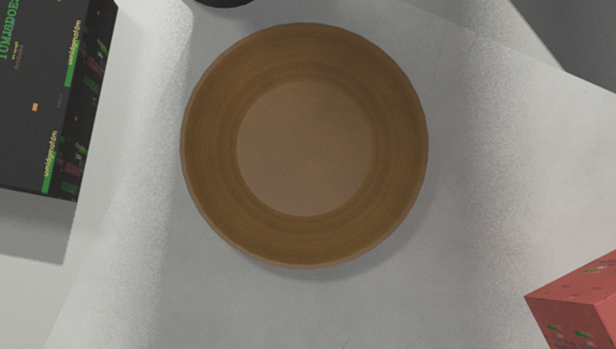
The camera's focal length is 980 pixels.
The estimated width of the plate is 16 cm.
